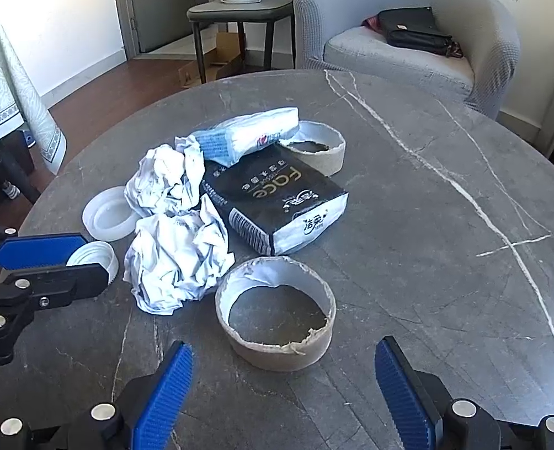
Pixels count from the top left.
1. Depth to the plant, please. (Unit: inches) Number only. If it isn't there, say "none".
none
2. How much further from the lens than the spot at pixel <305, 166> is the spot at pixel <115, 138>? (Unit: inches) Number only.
3.0
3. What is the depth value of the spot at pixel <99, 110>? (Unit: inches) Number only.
58.6
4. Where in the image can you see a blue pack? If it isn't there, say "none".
<250, 133>
